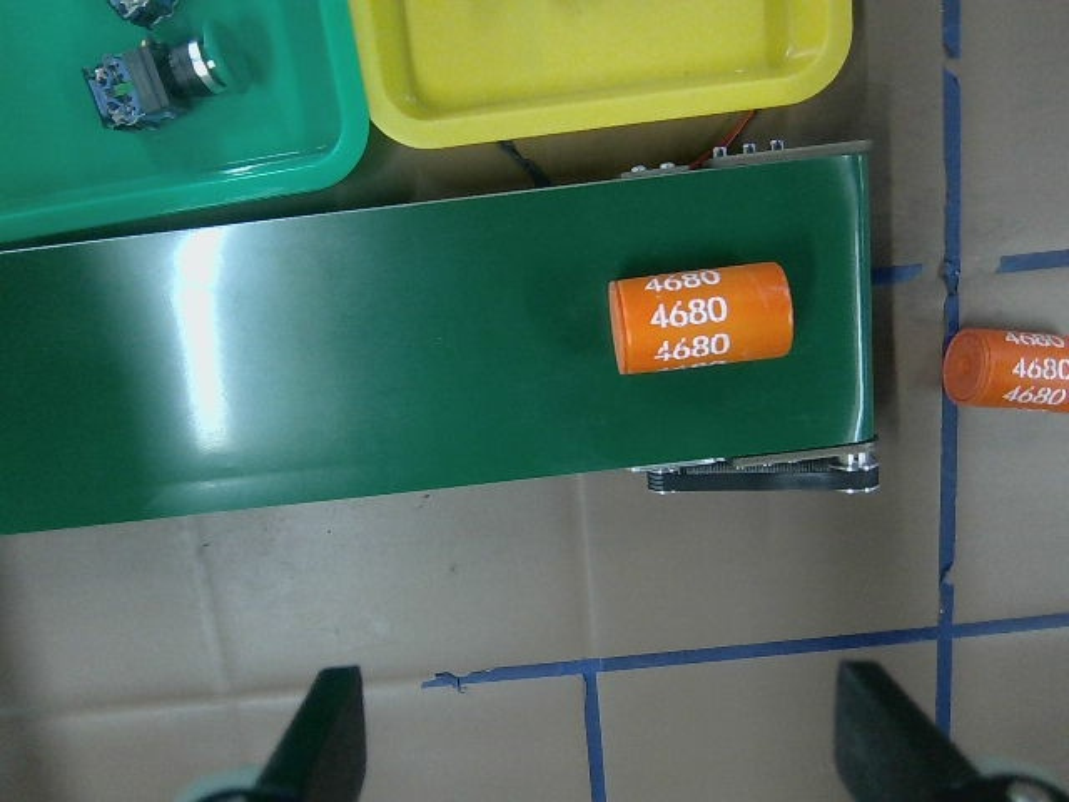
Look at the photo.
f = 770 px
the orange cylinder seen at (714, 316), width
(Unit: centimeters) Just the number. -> 4.5
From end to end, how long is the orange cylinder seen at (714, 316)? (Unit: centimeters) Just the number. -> 8.7
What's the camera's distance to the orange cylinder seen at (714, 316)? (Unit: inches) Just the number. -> 14.5
